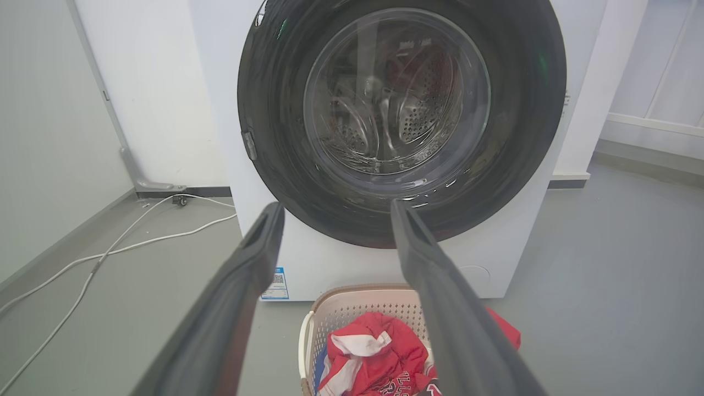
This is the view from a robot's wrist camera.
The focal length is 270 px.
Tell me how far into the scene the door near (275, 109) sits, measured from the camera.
about 16.5 inches
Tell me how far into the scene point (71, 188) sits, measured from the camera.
about 34.0 inches
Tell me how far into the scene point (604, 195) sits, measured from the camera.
about 43.8 inches
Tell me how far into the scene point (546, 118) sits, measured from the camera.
about 15.7 inches
